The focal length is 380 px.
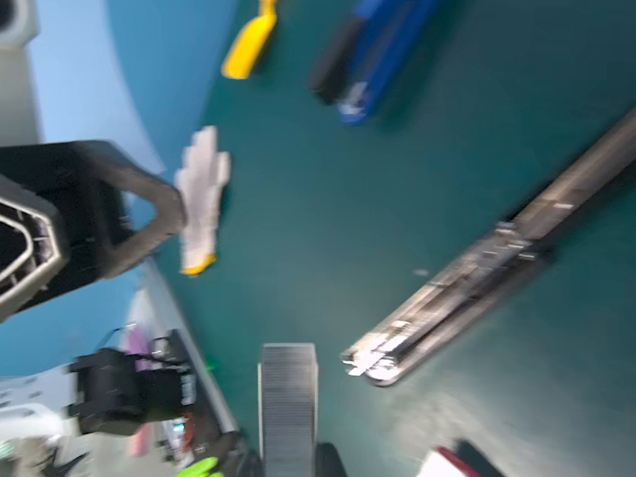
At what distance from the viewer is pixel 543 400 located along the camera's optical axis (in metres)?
0.226

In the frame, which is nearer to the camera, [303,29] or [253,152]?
[303,29]

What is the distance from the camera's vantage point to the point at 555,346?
0.743 feet

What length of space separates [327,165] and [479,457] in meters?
0.258

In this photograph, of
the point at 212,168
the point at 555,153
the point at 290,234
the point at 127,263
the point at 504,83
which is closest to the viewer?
the point at 127,263

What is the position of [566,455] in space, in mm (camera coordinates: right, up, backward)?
(129, -108, -214)

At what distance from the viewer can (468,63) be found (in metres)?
0.295

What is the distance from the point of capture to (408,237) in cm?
30.7

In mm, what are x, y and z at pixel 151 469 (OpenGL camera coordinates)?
(-263, -338, -569)

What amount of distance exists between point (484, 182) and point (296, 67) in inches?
10.90

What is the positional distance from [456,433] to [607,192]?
0.516 ft

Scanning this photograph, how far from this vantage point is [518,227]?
226mm

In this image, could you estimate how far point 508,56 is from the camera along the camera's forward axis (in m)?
0.275

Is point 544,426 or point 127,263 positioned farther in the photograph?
point 544,426

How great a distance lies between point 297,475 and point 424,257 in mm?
227

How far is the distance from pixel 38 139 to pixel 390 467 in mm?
293

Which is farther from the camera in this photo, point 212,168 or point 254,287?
point 212,168

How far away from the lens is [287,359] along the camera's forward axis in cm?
8.0

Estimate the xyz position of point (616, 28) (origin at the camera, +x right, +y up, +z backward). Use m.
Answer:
(0.163, 0.108, -0.233)

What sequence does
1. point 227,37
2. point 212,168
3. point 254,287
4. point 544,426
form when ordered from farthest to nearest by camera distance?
point 227,37, point 212,168, point 254,287, point 544,426

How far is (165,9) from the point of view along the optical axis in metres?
0.590

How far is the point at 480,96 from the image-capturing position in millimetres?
284

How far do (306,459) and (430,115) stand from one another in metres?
0.277
